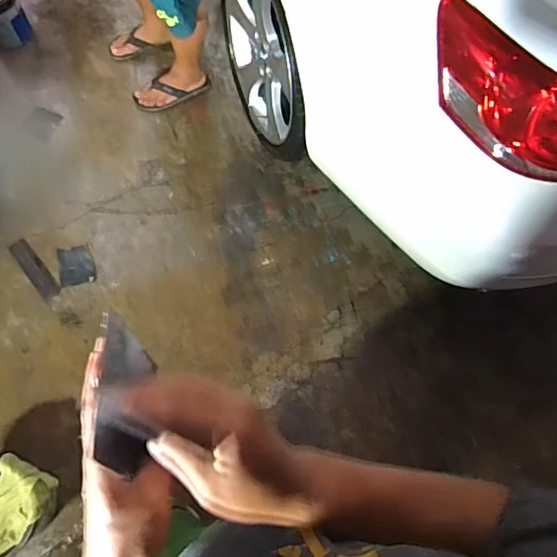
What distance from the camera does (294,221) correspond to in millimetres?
1798

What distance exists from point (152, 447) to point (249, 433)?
0.072 meters

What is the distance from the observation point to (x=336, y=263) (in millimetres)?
1766

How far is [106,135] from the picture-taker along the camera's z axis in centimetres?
196.6

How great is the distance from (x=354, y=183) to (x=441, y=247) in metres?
0.315

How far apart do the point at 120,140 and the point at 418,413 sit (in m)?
1.471

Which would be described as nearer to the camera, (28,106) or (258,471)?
(258,471)

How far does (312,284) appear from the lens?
5.637ft

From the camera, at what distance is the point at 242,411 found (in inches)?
14.76

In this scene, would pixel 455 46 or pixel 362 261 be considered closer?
pixel 455 46

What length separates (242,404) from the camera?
0.381 m

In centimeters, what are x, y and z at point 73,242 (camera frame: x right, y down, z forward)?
(-69.8, -12.2, 172.6)

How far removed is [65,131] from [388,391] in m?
1.530

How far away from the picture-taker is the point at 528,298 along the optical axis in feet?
5.322

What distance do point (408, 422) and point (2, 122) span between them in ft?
5.516

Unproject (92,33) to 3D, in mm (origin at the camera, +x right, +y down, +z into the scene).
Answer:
(-765, -1009, 2083)

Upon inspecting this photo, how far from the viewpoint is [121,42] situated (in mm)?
2064

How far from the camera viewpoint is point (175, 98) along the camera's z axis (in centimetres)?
198.6

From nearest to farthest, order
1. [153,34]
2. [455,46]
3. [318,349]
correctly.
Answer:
1. [455,46]
2. [318,349]
3. [153,34]

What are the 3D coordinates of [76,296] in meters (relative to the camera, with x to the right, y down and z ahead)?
(-0.659, 0.058, 1.651)

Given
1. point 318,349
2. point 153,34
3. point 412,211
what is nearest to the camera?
point 412,211

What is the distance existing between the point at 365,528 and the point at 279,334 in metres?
1.225

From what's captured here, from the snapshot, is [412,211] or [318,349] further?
[318,349]
